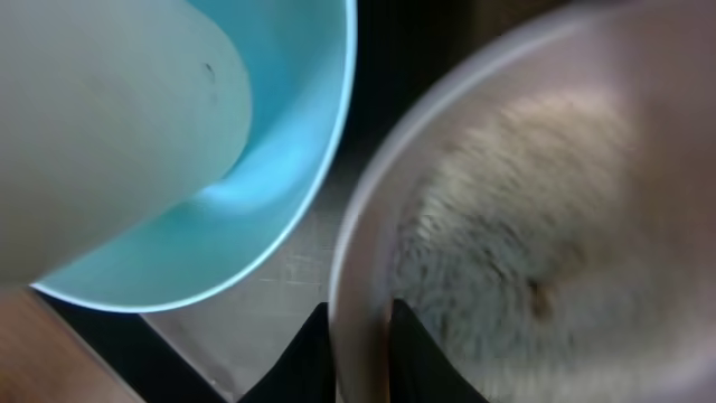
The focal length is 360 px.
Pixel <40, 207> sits 0.050 m from the camera.
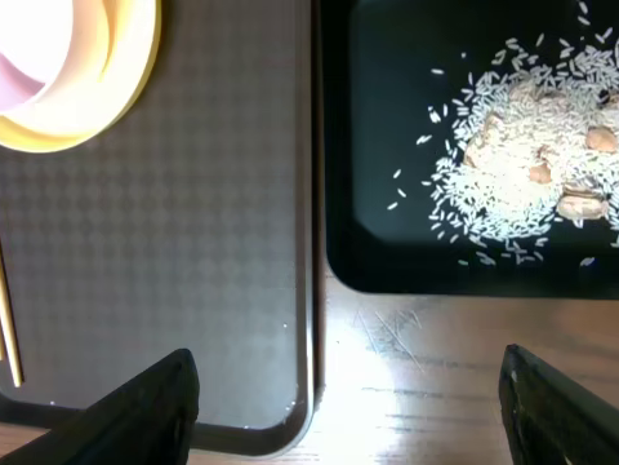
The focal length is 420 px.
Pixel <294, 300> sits 0.288 m from the camera.
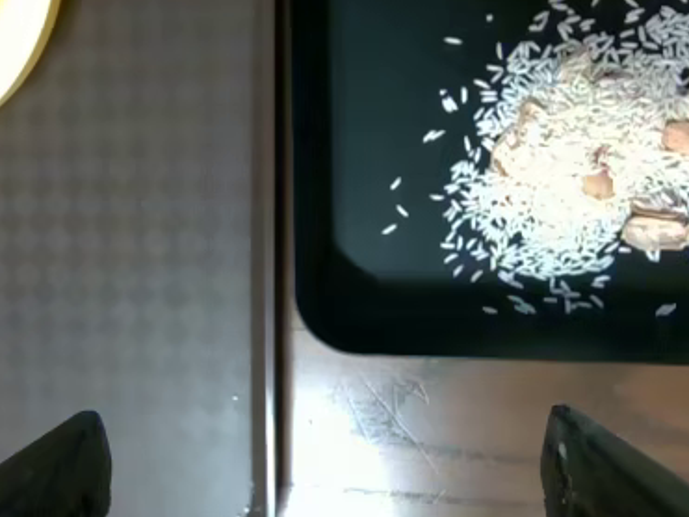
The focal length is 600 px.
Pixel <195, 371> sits 0.292 m from the camera.
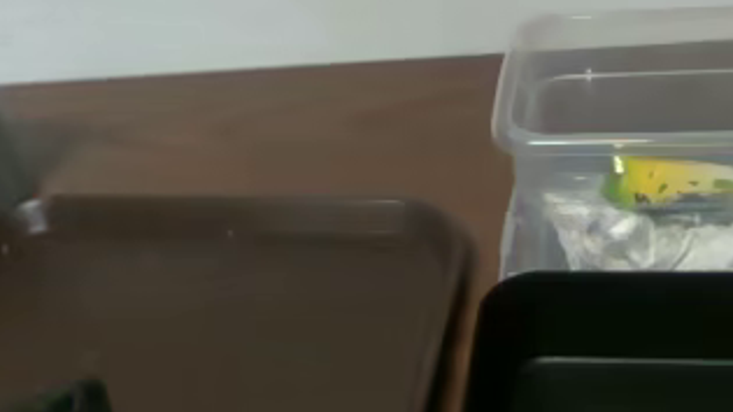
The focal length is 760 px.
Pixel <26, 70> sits 0.701 m from the camera.
